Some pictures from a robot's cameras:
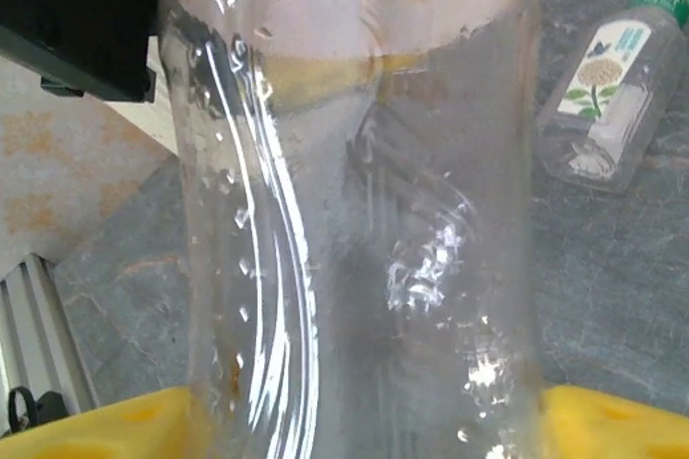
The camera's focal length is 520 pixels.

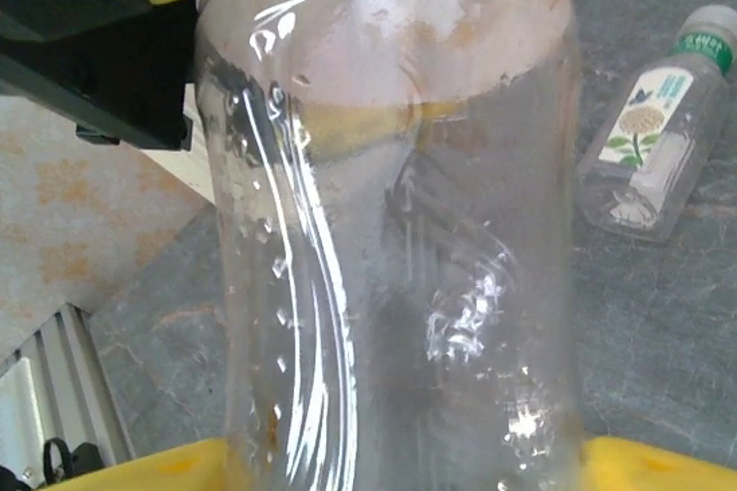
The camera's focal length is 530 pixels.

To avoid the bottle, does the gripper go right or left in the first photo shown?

Left.

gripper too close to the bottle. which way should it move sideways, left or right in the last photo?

Left.

